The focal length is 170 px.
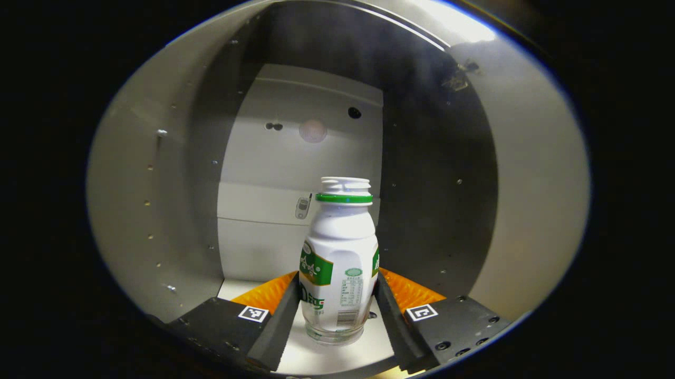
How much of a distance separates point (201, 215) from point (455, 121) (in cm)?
43.3

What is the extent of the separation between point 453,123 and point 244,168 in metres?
0.386

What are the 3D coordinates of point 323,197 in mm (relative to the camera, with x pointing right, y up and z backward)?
(-6, -4, -100)

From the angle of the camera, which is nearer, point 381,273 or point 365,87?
point 381,273

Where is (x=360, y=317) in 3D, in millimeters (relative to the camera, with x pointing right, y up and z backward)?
(21, -113, -96)

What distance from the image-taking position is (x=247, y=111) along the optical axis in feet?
0.955

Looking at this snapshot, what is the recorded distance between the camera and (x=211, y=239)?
22.8 centimetres

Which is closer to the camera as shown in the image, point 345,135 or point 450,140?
point 450,140

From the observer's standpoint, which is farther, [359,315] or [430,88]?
[430,88]

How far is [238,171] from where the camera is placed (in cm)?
28.5

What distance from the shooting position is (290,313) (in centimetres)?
8.4

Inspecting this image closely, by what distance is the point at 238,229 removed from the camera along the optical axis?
0.924 ft

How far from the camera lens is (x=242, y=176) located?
11.32 inches

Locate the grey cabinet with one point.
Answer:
[153,210]

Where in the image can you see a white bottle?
(337, 263)

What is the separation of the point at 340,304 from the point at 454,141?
0.936ft

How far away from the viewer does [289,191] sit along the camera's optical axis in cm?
31.8

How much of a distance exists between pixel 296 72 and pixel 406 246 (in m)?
0.539

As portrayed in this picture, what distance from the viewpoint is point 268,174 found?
0.307m
